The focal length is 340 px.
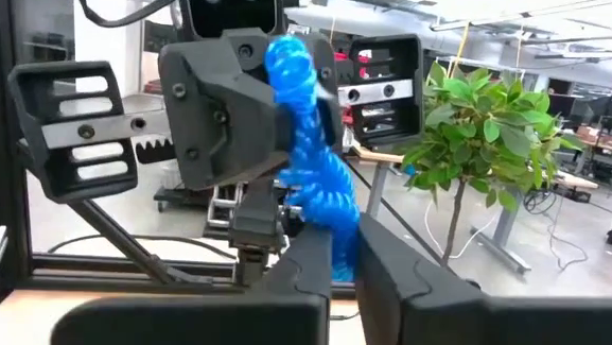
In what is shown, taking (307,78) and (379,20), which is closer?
(307,78)

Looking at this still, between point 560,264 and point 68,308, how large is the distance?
3332 mm

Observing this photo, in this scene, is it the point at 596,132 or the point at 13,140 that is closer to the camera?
the point at 13,140

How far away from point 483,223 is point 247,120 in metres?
3.643

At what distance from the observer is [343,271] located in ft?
0.322

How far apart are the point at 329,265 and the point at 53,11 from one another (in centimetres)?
573.3

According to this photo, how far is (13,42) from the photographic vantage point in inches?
16.89

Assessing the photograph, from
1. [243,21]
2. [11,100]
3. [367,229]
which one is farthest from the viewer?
[11,100]

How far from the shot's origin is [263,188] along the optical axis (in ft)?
1.863

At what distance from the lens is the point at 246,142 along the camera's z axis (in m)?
0.115

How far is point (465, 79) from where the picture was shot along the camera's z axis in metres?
0.408

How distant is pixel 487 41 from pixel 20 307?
5478 mm

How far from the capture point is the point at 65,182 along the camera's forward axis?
149 millimetres

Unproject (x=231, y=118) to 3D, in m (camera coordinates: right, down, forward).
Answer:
(-0.026, -0.019, 0.120)

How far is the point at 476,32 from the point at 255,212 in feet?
17.023

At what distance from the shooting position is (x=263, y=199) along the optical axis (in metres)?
0.562

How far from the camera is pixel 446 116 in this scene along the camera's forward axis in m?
0.390

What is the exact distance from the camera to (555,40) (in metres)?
4.423

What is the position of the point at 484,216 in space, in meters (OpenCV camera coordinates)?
(1.798, 0.438, 3.453)

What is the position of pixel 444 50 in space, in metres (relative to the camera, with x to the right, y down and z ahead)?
(1.964, -1.726, 4.813)

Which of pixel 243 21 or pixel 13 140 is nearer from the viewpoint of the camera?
pixel 243 21

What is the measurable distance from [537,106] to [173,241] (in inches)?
26.38

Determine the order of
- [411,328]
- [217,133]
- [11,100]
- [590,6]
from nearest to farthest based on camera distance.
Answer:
[411,328] < [217,133] < [11,100] < [590,6]
